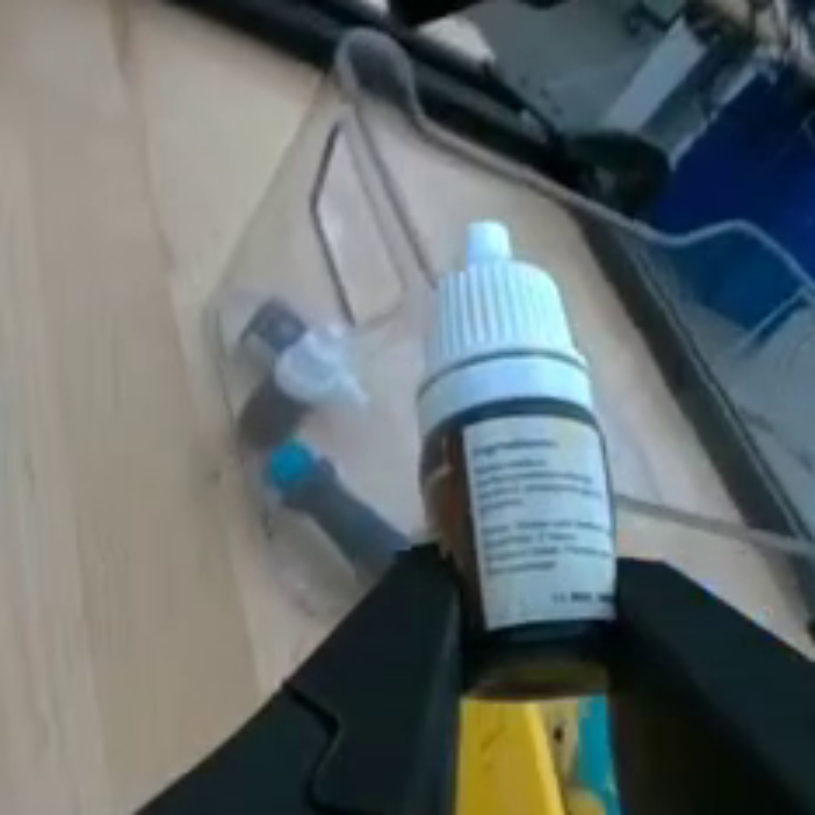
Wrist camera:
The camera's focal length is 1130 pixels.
- At what distance from the camera does the bottle seen at x=517, y=478 appear? Use mm. Answer in JSON.
- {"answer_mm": 97}
- the bottle seen at x=517, y=478 broader than 30 mm
Answer in JSON.
- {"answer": false}
